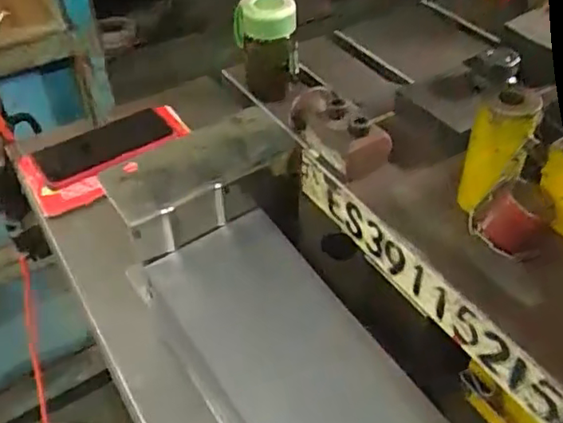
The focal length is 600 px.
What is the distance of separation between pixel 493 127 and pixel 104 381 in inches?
55.91

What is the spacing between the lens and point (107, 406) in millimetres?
1573

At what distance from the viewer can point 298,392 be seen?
47.3 centimetres

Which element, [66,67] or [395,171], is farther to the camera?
[66,67]

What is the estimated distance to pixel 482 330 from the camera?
406 mm

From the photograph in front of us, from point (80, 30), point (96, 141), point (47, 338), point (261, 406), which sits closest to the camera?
point (261, 406)

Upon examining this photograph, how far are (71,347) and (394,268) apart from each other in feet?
3.94

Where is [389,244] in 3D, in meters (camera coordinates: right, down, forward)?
(0.083, 0.025, 0.463)

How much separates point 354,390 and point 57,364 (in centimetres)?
119.6

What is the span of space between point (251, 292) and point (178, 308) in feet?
0.21

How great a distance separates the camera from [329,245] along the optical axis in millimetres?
623

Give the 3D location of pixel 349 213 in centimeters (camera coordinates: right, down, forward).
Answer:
(5.6, 0.2, 49.9)

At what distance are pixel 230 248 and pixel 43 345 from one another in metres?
1.09

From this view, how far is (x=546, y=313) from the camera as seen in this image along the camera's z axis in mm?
397

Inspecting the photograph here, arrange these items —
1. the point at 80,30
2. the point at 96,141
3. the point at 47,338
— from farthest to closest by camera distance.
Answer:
the point at 47,338 → the point at 80,30 → the point at 96,141

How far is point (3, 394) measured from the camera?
57.78 inches

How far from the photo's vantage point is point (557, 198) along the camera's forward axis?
0.43m

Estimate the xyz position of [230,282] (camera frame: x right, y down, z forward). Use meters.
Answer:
(-0.044, 0.060, 0.510)

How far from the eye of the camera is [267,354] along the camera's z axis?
0.48m

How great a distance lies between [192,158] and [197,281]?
0.11 metres

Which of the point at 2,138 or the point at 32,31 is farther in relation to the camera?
the point at 32,31

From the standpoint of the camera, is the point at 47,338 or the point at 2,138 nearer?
the point at 2,138

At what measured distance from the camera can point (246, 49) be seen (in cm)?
79.8
